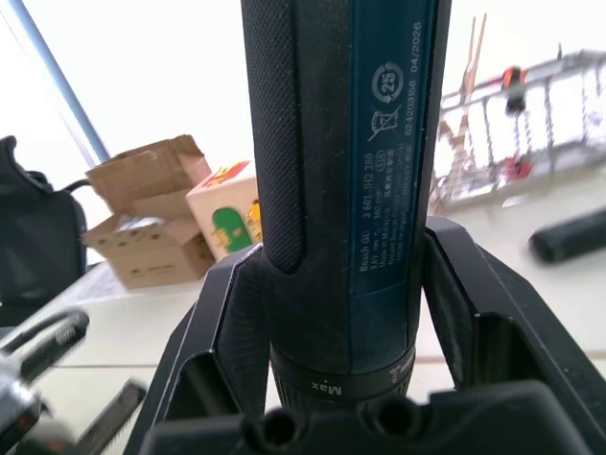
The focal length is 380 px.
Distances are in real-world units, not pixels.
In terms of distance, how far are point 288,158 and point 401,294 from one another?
37 mm

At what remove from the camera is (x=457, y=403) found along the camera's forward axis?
0.162 ft

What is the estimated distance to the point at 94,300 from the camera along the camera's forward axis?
592 mm

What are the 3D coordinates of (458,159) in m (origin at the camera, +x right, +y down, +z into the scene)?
(0.192, -0.083, 0.455)

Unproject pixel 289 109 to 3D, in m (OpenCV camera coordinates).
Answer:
(-0.002, -0.020, 0.063)

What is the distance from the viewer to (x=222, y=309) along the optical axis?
70mm

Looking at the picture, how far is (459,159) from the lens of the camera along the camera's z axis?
45.5cm

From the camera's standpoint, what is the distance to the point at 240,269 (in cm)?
8.3

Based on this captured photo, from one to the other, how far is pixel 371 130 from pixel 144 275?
1.984 feet

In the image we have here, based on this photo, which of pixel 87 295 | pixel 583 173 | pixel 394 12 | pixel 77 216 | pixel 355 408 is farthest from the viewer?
pixel 77 216

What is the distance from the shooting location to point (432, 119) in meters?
0.065

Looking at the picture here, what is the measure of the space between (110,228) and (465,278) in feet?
2.222

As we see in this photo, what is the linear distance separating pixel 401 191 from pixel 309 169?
17 mm

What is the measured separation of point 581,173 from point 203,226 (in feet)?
1.635

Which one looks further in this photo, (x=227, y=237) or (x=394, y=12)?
(x=227, y=237)

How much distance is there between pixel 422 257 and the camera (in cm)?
8.1

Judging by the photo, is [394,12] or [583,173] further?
[583,173]

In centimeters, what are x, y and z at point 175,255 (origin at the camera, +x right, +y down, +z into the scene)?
(-19.1, 4.3, 56.2)

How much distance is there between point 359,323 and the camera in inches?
3.08

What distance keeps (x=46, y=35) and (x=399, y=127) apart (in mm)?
1314

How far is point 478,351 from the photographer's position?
0.063 meters

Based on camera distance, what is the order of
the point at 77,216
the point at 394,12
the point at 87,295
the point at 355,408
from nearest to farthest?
the point at 394,12, the point at 355,408, the point at 87,295, the point at 77,216

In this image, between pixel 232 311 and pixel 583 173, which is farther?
pixel 583 173
